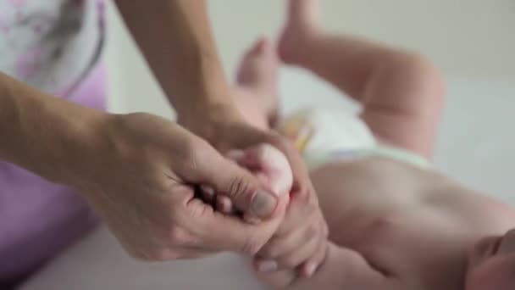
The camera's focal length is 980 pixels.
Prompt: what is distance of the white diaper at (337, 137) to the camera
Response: roughly 971 mm

